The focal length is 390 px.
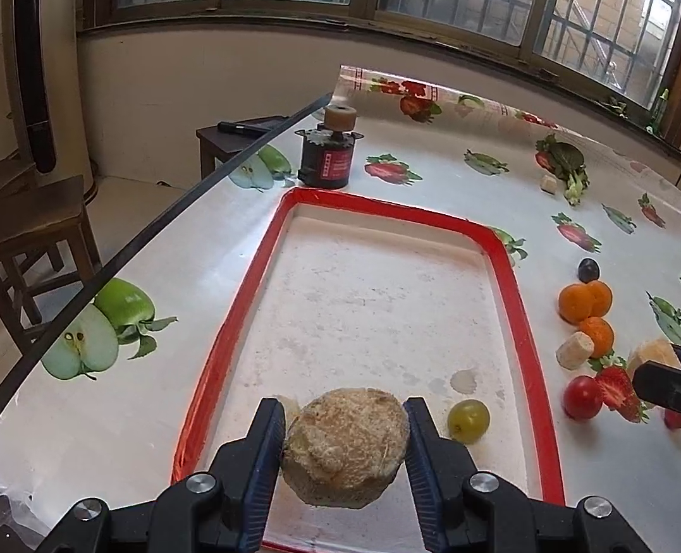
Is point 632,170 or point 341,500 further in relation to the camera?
point 632,170

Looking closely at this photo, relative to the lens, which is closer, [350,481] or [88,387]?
[350,481]

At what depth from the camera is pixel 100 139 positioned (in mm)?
1703

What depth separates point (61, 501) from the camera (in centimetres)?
14.1

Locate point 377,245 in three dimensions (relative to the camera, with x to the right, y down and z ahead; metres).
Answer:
(0.034, -0.028, 0.355)

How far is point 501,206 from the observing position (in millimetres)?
472

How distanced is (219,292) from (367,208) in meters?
0.161

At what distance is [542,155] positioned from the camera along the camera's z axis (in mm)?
638

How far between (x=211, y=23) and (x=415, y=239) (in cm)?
146.5

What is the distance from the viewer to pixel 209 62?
137.9cm

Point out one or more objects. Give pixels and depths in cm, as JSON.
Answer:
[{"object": "tan chunk", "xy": [343, 447], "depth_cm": 9.3}]

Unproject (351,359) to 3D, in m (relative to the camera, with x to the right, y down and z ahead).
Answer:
(0.007, 0.055, 0.253)

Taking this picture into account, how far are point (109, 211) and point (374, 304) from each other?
5.869ft

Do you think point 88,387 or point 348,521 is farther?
point 88,387

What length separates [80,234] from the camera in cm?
84.0

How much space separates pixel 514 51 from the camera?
3.897 ft

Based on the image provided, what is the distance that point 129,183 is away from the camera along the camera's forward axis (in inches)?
72.10

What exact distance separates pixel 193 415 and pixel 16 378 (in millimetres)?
137
